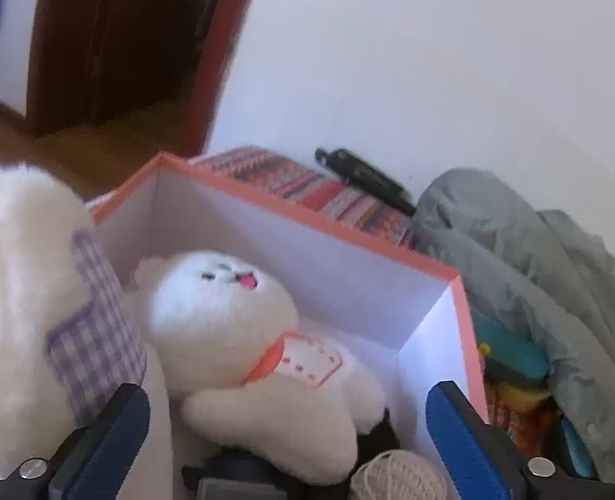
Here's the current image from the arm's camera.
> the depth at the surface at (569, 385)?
37.0 centimetres
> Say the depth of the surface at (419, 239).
60.2 centimetres
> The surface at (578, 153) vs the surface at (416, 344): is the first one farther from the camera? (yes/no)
Yes
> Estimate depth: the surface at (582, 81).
53.4 centimetres
